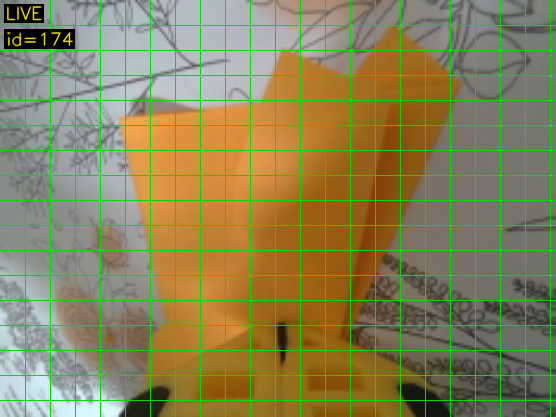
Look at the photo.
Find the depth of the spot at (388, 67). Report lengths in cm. 6.4 centimetres
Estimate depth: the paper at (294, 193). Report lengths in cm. 7.7 centimetres
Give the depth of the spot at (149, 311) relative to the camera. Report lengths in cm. 12.7 centimetres
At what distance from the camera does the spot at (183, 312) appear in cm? 11.6 centimetres
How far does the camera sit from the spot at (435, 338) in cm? 7.4 centimetres
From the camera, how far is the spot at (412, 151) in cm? 6.6 centimetres
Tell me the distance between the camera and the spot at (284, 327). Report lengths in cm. 8.8 centimetres
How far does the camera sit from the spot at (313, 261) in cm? 8.1 centimetres
